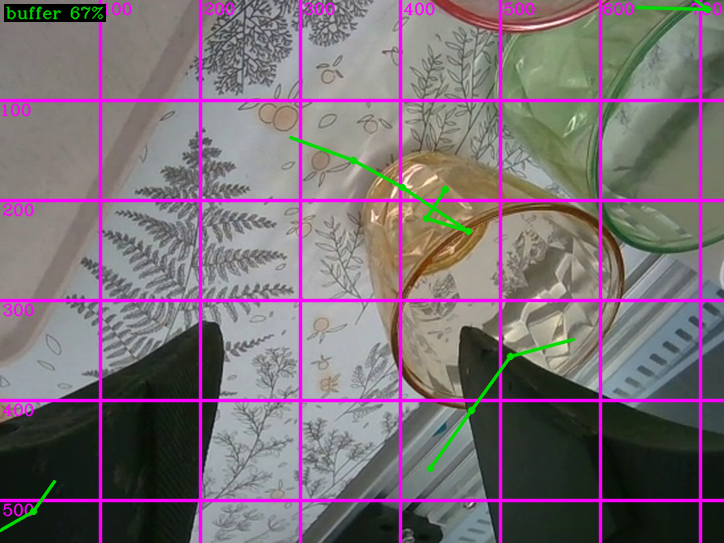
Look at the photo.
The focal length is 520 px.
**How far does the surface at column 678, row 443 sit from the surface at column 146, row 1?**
20.4 centimetres

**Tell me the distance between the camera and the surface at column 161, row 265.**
23.6 centimetres

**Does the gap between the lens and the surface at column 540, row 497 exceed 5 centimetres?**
yes

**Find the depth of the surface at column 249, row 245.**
24.1 centimetres

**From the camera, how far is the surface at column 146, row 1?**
18.3 centimetres

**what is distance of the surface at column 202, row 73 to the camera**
19.9 centimetres

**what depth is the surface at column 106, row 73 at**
19.1 centimetres

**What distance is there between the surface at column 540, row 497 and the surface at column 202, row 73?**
18.5 centimetres

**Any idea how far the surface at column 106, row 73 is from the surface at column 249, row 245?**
9.2 centimetres

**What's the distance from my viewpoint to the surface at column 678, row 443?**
6.5 centimetres

